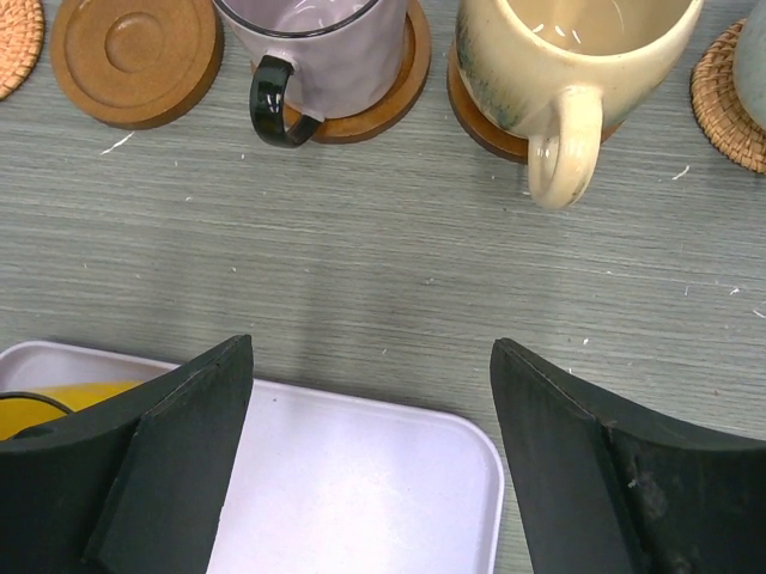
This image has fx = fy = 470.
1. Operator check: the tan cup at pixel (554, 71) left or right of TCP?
Right
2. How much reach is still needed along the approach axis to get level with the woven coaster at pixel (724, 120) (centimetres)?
Around 16.0 cm
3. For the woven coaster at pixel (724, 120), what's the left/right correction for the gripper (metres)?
Right 0.198 m
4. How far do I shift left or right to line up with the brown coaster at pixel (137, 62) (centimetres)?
Left 15.0 cm
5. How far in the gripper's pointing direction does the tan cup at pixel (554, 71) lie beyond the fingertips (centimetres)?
Around 10.6 cm
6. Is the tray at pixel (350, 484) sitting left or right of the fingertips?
Left
